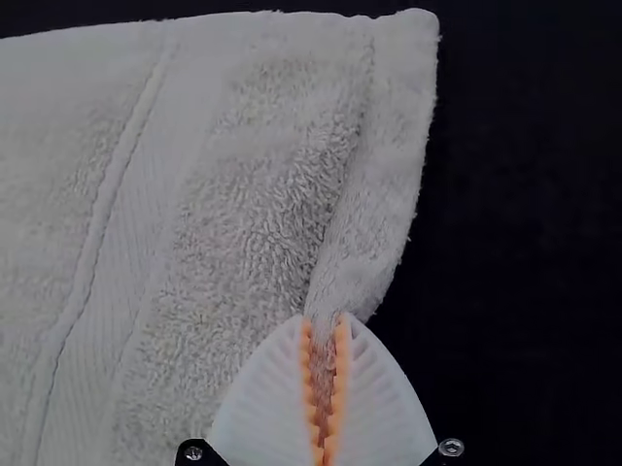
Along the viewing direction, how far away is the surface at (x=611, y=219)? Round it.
About 13 centimeters.
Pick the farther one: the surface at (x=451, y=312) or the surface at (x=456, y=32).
The surface at (x=456, y=32).
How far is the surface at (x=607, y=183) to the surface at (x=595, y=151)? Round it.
About 1 centimeter.
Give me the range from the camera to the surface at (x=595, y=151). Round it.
About 14 centimeters.
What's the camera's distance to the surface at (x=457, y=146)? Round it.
About 15 centimeters.
